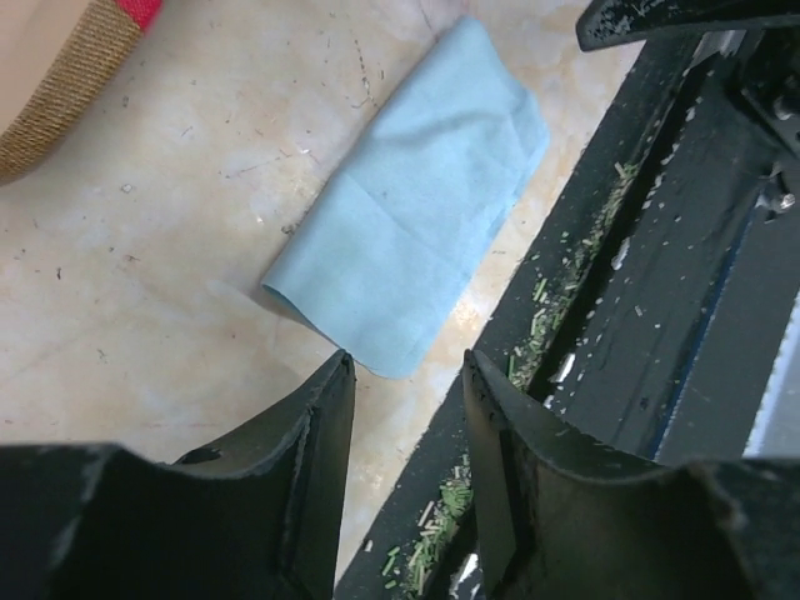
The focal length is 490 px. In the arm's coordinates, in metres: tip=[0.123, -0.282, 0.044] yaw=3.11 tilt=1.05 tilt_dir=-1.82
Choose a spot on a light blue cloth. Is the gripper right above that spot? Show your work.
Light blue cloth: pixel (379, 263)
Going straight down, the gripper lands at: (378, 364)
Gap right in the image ≈ -0.001 m
Gap up in the image ≈ 0.037 m
Image right, in the arm's axes = (cos(yaw), sin(yaw)) = (cos(3.11), sin(3.11)) = (-1.000, 0.032)
Image up, in the arm's axes = (-sin(yaw), cos(yaw)) = (-0.032, -1.000)
Move = gap right × image right + gap up × image up = -0.001 × (-1.000, 0.032) + 0.037 × (-0.032, -1.000) = (0.000, -0.037) m
New position = tip + move = (0.123, -0.282) + (0.000, -0.037) = (0.123, -0.319) m
Length of the move = √(0.000² + (-0.037)²) = 0.037 m
Lined up (within 0.02 m)? 0.037 ≥ 0.02, so no
